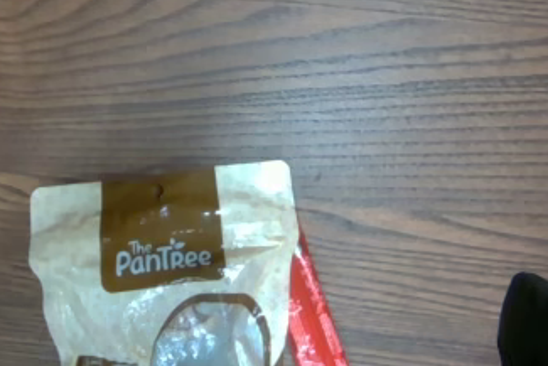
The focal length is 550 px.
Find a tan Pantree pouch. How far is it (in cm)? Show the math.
Position in the image: (161, 253)
Edges: (42, 287), (287, 287)
Apparent span = 287 - 42 = 245 px
Physical span ≈ 14.2 cm
Depth = focal length · physical span / apparent span = 550 · 14.2 / 245 = 31.9 cm
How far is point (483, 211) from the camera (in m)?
0.329
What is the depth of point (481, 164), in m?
0.332
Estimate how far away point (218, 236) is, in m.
0.309
